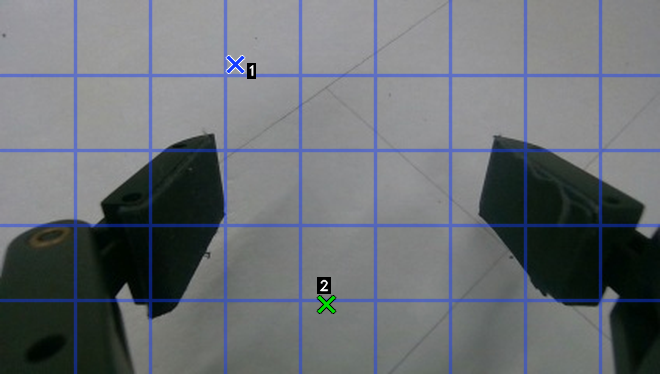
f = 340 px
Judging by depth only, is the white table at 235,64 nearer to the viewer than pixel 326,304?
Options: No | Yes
No
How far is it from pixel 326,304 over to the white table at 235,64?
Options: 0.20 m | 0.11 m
0.11 m
